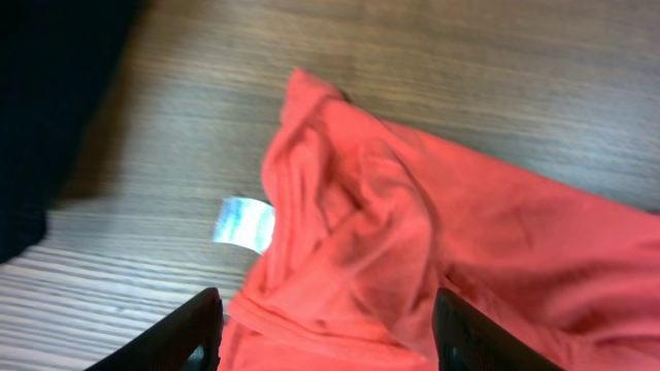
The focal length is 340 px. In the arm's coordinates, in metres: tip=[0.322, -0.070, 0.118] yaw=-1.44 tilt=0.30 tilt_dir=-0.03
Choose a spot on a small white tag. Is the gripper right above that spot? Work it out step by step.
Small white tag: at (245, 220)
Where the gripper would land: (320, 217)
Error right in the picture: about -0.049 m
Error up in the picture: about -0.010 m
Picture right, in the arm's axes = (cos(yaw), sin(yaw)) = (cos(-1.44), sin(-1.44)) = (0.130, -0.991)
Picture up, in the arm's axes = (-sin(yaw), cos(yaw)) = (0.991, 0.130)
Move = error right * picture right + error up * picture up = -0.049 * (0.130, -0.991) + (-0.010) * (0.991, 0.130) = (-0.016, 0.047) m
Goal = tip + move = (0.322, -0.070) + (-0.016, 0.047) = (0.306, -0.023) m
Distance to move = sqrt((-0.016)^2 + 0.047^2) = 0.050 m
Lined up (within 0.02 m)? 0.050 >= 0.02, so no
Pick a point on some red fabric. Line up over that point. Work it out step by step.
Red fabric: at (410, 216)
Where the gripper would land: (320, 217)
Error right in the picture: about 0.052 m
Error up in the picture: about 0.001 m
Picture right, in the arm's axes = (cos(yaw), sin(yaw)) = (cos(-1.44), sin(-1.44)) = (0.130, -0.991)
Picture up, in the arm's axes = (-sin(yaw), cos(yaw)) = (0.991, 0.130)
Move = error right * picture right + error up * picture up = 0.052 * (0.130, -0.991) + 0.001 * (0.991, 0.130) = (0.008, -0.051) m
Goal = tip + move = (0.322, -0.070) + (0.008, -0.051) = (0.330, -0.121) m
Distance to move = sqrt(0.008^2 + (-0.051)^2) = 0.052 m
Lined up before moving (within 0.02 m)? 0.052 >= 0.02, so no
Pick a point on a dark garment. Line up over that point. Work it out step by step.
Dark garment: at (63, 35)
Where the gripper would land: (320, 217)
Error right in the picture: about -0.135 m
Error up in the picture: about 0.097 m
Picture right, in the arm's axes = (cos(yaw), sin(yaw)) = (cos(-1.44), sin(-1.44)) = (0.130, -0.991)
Picture up, in the arm's axes = (-sin(yaw), cos(yaw)) = (0.991, 0.130)
Move = error right * picture right + error up * picture up = -0.135 * (0.130, -0.991) + 0.097 * (0.991, 0.130) = (0.079, 0.146) m
Goal = tip + move = (0.322, -0.070) + (0.079, 0.146) = (0.401, 0.076) m
Distance to move = sqrt(0.079^2 + 0.146^2) = 0.166 m
Lined up before moving (within 0.02 m)? 0.166 >= 0.02, so no
